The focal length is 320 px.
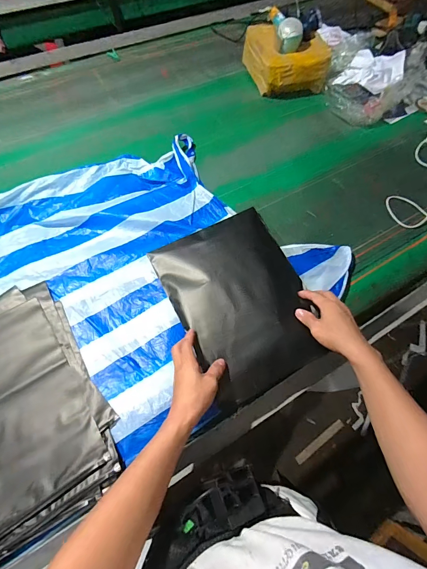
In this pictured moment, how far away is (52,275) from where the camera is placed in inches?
26.60

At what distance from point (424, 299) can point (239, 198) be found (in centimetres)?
47.7

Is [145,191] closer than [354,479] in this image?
Yes

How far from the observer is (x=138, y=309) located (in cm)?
65.1

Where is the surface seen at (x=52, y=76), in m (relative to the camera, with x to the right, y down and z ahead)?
(-0.520, -0.673, 1.022)

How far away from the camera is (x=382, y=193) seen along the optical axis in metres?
0.826

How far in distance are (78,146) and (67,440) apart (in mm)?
779

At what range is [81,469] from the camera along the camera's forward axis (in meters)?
0.502

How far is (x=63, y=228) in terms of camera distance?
726mm

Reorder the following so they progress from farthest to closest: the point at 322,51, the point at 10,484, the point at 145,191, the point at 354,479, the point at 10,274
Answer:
the point at 354,479 → the point at 322,51 → the point at 145,191 → the point at 10,274 → the point at 10,484

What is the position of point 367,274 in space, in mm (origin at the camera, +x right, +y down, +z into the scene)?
(343, -23, 707)

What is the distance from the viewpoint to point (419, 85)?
1009mm

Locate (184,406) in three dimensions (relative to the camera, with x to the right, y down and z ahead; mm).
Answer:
(-42, 177, 459)

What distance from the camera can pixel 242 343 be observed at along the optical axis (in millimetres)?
563

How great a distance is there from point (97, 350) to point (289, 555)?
0.438 m

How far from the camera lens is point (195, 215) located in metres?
0.766

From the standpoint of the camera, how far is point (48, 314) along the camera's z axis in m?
0.630

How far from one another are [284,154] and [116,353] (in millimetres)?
676

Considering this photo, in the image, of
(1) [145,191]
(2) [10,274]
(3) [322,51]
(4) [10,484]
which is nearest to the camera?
(4) [10,484]

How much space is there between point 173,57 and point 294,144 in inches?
20.91

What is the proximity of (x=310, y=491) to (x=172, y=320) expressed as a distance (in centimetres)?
104.2

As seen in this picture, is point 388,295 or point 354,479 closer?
point 388,295

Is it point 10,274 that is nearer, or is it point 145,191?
point 10,274
